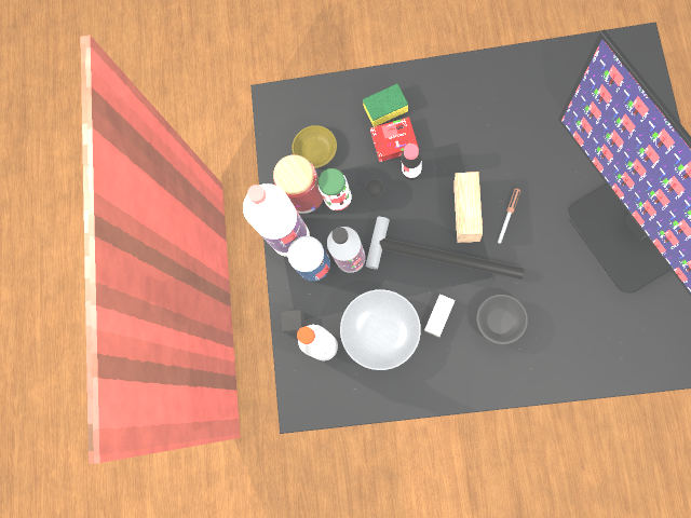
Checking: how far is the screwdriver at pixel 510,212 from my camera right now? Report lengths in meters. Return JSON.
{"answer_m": 1.40}
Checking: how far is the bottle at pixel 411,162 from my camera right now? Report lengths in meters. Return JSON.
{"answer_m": 1.35}
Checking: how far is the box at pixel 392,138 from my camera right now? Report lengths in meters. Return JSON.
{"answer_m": 1.44}
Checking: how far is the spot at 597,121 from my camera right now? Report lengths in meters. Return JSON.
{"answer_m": 1.21}
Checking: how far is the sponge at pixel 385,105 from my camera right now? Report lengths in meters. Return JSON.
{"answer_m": 1.45}
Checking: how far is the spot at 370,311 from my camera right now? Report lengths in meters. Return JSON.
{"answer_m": 1.39}
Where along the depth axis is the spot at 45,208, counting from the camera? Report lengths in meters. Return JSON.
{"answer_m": 2.23}
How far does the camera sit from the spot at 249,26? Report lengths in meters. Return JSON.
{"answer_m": 2.29}
